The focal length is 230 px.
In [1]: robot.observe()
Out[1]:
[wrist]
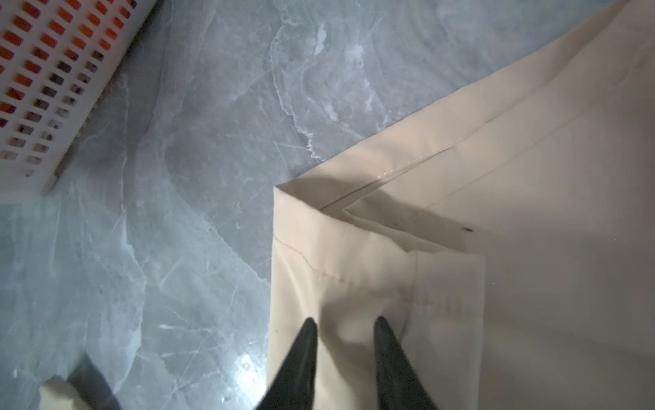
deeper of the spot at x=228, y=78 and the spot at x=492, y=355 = the spot at x=228, y=78
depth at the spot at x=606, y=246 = 10 centimeters
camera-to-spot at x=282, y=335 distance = 13 centimeters
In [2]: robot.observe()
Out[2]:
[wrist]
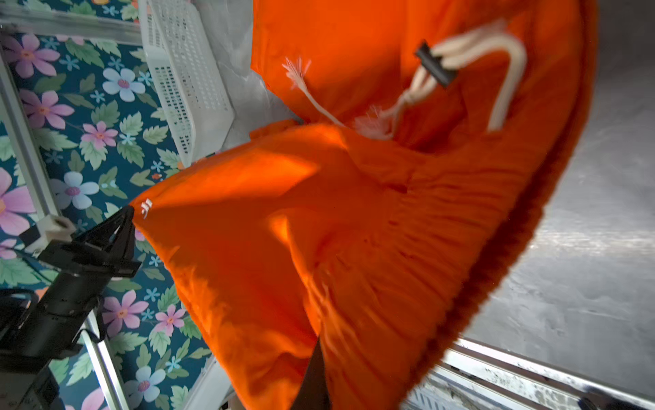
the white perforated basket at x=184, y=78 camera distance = 47 centimeters
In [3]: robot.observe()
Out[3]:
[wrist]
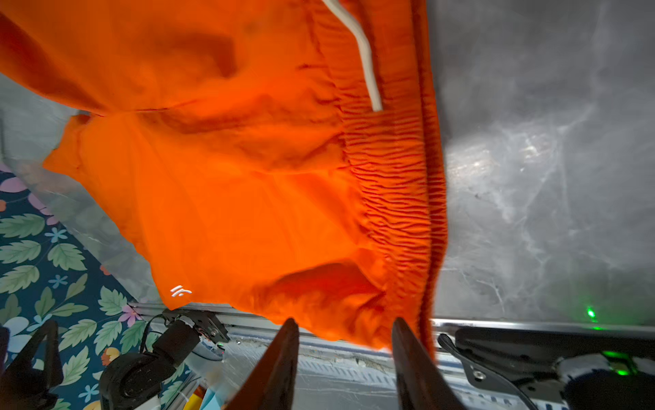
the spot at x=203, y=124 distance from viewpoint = 18 centimeters
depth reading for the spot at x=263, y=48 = 13 centimeters
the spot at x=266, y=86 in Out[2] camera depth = 39 centimeters
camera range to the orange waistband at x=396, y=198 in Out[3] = 14 centimeters
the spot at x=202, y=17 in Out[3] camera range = 14 centimeters
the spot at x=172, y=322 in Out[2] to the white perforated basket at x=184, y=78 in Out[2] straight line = 63 centimeters
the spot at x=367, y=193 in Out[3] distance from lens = 14 centimeters
